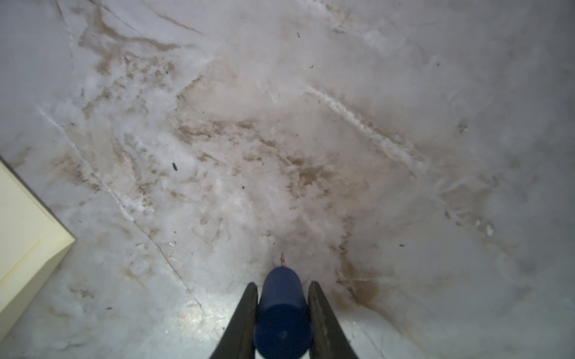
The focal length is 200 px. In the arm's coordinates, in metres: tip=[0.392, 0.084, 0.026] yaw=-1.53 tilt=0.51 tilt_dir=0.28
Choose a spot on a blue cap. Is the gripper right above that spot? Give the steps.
Blue cap: at (281, 310)
Going straight down, the gripper lands at: (280, 292)
Error right in the image ≈ 0.003 m
Error up in the image ≈ 0.003 m
Image right, in the arm's axes = (cos(yaw), sin(yaw)) = (cos(-1.53), sin(-1.53)) = (0.041, -0.999)
Image up, in the arm's axes = (-sin(yaw), cos(yaw)) = (0.999, 0.041)
Move = error right × image right + error up × image up = 0.003 × (0.041, -0.999) + 0.003 × (0.999, 0.041) = (0.003, -0.003) m
Target = tip + move = (0.392, 0.084) + (0.003, -0.003) = (0.395, 0.081) m
Length of the move = √(0.003² + (-0.003)²) = 0.004 m
Lined up (within 0.02 m)? 0.004 < 0.02, so yes
